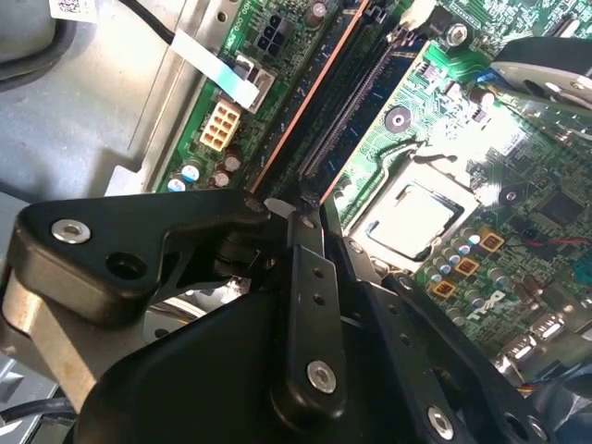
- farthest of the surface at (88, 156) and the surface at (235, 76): The surface at (88, 156).
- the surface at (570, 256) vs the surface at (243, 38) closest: The surface at (243, 38).
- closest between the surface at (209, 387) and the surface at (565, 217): The surface at (209, 387).
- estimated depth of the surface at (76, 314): 0.07 m.
